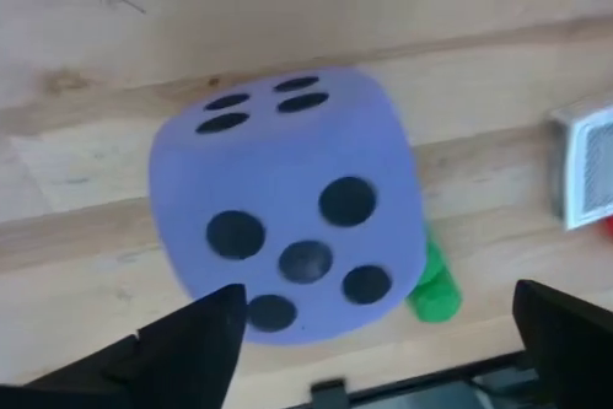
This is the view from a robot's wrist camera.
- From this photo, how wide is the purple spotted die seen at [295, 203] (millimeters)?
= 77
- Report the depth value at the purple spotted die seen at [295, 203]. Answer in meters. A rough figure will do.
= 0.11
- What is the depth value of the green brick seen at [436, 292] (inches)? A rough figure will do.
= 8
